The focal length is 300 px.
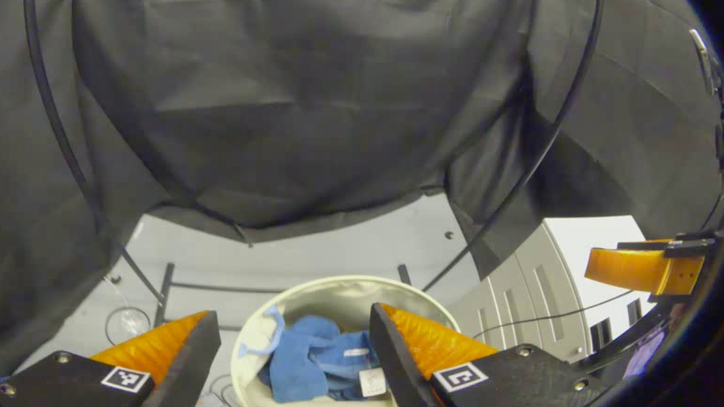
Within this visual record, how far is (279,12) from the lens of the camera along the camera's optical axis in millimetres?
307

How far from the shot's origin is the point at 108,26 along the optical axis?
23.2 centimetres

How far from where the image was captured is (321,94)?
0.43 m

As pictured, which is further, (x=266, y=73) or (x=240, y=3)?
(x=266, y=73)

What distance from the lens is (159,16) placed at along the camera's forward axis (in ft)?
0.84

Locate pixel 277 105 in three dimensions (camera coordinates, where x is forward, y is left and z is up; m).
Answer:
(0.427, 0.128, 0.172)

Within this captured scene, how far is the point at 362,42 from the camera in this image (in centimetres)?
36.4

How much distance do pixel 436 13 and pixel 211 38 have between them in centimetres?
32.2

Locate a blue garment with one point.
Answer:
(309,368)

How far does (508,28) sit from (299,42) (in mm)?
380

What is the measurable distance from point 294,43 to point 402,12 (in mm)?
163

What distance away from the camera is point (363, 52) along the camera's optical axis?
378mm

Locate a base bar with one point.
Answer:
(211, 287)

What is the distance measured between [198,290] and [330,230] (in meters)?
0.33

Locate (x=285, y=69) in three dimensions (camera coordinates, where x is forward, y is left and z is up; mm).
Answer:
(379, 102, 219)

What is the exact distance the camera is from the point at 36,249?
25.7cm

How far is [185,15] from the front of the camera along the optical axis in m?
0.27

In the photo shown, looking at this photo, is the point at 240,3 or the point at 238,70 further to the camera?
the point at 238,70
